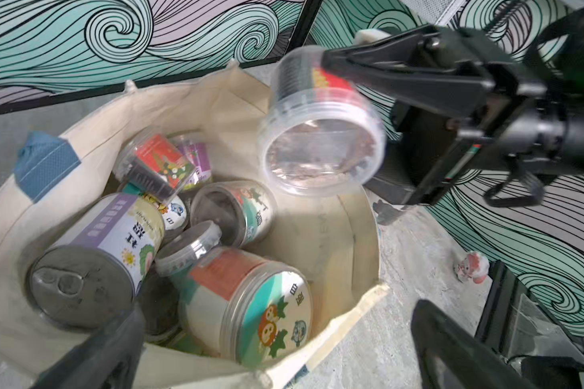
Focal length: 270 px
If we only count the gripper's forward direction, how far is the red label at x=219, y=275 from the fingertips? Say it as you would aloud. four inches
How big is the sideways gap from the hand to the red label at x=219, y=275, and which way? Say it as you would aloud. two inches left
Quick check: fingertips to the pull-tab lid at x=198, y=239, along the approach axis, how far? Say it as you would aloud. five inches
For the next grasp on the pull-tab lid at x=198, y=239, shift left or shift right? left
